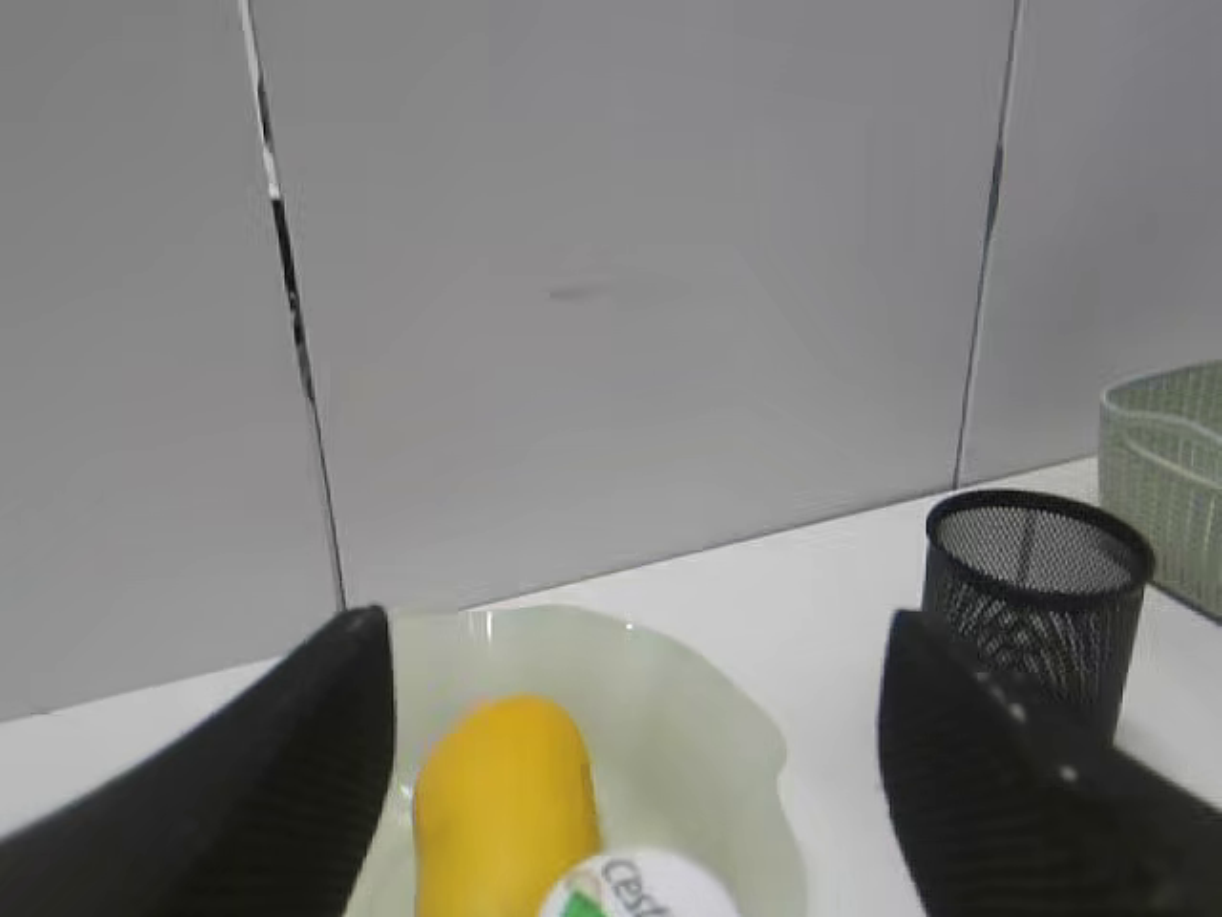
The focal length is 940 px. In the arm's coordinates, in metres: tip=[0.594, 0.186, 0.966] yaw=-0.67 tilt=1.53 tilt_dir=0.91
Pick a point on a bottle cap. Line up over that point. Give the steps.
Bottle cap: at (640, 891)
Spot straight below the gripper: (625, 905)
Gap right in the image ≈ 0.002 m
Gap up in the image ≈ 0.002 m
Image right, in the arm's axes = (cos(yaw), sin(yaw)) = (cos(-0.67), sin(-0.67)) = (0.784, -0.621)
Image up, in the arm's axes = (-sin(yaw), cos(yaw)) = (0.621, 0.784)
Move = gap right * image right + gap up * image up = 0.002 * (0.784, -0.621) + 0.002 * (0.621, 0.784) = (0.003, 0.000) m
Goal = tip + move = (0.594, 0.186) + (0.003, 0.000) = (0.597, 0.186) m
Distance to move = sqrt(0.003^2 + 0.000^2) = 0.003 m
Lined up already (within 0.02 m)? 0.003 < 0.02, so yes
